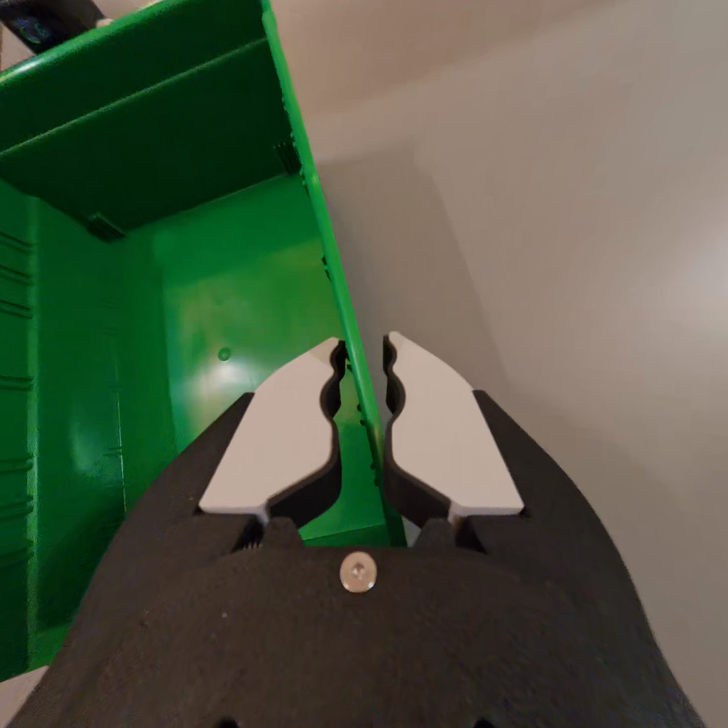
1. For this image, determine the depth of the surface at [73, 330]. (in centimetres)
20.7 centimetres
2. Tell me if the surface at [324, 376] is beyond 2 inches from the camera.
Yep
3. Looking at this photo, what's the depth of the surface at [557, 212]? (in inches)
7.8 inches
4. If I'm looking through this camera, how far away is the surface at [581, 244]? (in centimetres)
19.1 centimetres
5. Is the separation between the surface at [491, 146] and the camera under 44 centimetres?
Yep
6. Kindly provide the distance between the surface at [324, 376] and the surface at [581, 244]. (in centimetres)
19.1 centimetres
